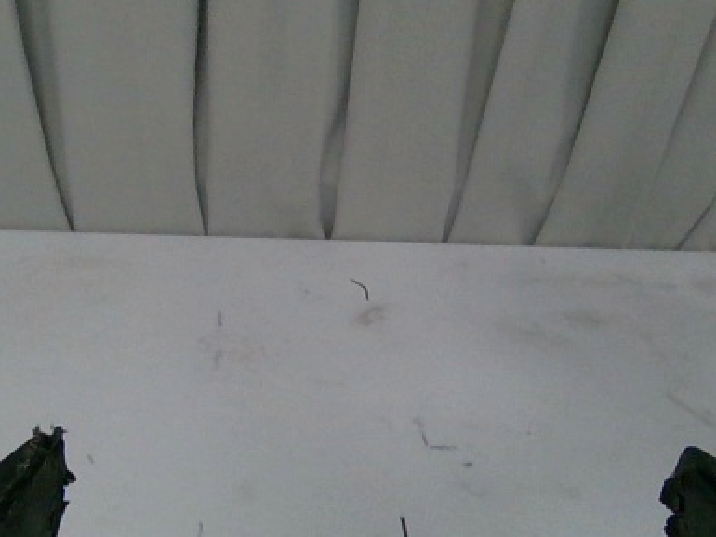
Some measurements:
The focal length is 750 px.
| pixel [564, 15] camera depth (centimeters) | 59 |
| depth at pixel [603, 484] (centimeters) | 46 |
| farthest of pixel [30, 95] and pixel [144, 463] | pixel [30, 95] |
